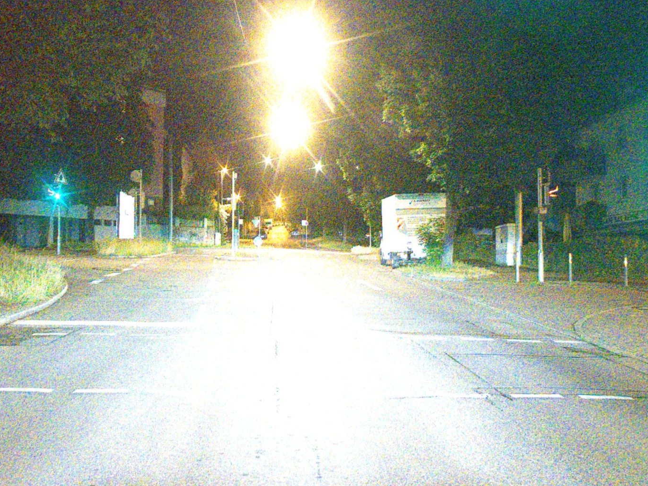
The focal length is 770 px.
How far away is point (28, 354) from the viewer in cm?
943

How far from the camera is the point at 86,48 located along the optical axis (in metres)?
19.3

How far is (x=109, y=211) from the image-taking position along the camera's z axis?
62915mm

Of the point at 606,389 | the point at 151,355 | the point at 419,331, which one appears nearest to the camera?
the point at 606,389

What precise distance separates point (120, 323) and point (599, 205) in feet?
123

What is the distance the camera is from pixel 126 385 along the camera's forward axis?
7.54 meters

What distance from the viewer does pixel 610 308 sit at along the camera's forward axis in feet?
50.5

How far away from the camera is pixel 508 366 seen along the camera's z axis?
910 cm

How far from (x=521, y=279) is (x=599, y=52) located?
29.7 feet

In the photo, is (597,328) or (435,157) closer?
(597,328)

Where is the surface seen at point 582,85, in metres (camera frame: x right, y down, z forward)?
(9.28, -5.40, 27.79)

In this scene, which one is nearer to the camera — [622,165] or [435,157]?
[435,157]

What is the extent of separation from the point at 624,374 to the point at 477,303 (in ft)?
29.1

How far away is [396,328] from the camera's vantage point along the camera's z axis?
12666 millimetres

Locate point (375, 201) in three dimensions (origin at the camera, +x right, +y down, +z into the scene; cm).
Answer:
(301, -235, 4553)

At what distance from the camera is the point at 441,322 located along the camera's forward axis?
13597mm

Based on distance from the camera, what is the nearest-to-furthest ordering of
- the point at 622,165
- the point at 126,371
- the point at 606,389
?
1. the point at 606,389
2. the point at 126,371
3. the point at 622,165

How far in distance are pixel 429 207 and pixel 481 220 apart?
32.0 metres

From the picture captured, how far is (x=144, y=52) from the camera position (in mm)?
19624

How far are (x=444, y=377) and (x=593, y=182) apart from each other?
41.3 metres

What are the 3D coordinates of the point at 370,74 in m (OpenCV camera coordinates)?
(2.59, -8.92, 42.59)

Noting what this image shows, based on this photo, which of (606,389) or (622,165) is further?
(622,165)

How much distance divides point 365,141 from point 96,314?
34.9 metres
